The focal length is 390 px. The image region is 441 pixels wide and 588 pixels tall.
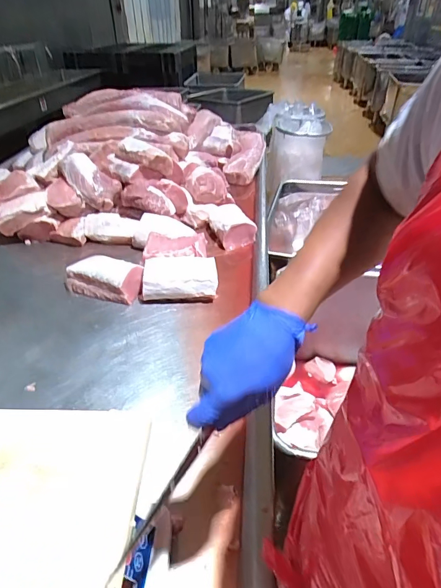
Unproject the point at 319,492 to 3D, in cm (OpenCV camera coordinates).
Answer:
(8.0, 16.0, 31.4)

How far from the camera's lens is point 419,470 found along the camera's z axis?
7.27 inches

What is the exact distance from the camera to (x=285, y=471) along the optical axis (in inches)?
39.39

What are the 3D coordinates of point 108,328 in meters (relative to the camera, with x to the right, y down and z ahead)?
(-0.247, 0.077, 0.857)

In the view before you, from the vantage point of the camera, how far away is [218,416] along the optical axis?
0.358 metres

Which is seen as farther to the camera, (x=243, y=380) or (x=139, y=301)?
(x=139, y=301)

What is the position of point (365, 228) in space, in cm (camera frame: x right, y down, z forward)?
(15.0, -6.8, 40.2)

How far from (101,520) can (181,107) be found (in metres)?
1.546

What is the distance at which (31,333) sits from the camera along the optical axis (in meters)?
0.854

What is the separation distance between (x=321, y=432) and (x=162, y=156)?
0.974 meters

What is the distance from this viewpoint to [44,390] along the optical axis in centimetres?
72.4

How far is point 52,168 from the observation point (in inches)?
47.89

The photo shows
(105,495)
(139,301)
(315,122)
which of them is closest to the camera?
(105,495)

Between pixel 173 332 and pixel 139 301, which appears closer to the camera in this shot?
pixel 173 332

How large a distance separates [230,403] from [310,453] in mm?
476

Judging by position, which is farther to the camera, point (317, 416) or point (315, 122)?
point (315, 122)

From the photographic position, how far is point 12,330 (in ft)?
2.867

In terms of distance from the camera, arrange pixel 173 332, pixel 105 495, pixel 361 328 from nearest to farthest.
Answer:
pixel 105 495 < pixel 173 332 < pixel 361 328

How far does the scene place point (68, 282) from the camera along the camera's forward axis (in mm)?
978

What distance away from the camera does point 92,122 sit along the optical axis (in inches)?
57.81

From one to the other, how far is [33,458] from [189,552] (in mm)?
242

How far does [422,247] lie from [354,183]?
0.224m

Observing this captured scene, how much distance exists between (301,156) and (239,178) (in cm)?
114.5
